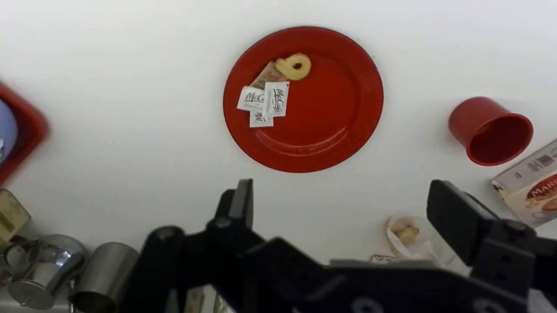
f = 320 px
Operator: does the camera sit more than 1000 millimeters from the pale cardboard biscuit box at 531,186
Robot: No.
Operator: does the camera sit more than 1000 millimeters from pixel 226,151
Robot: No.
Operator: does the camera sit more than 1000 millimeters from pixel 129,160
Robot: No.
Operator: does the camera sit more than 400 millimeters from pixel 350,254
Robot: Yes.
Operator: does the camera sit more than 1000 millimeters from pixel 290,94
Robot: No.
